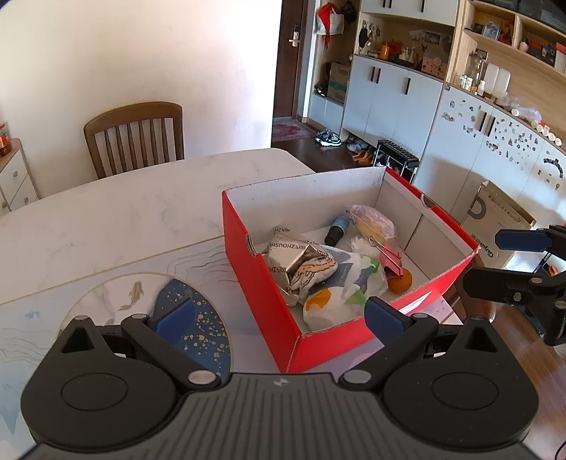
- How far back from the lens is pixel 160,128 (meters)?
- 0.941 m
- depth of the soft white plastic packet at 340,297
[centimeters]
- 26.1 cm
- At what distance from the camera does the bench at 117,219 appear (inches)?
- 16.3 in
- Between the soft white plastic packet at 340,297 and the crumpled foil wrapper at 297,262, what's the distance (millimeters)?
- 72 mm
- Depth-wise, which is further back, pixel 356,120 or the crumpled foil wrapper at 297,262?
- Pixel 356,120
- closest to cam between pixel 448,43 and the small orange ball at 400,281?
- The small orange ball at 400,281
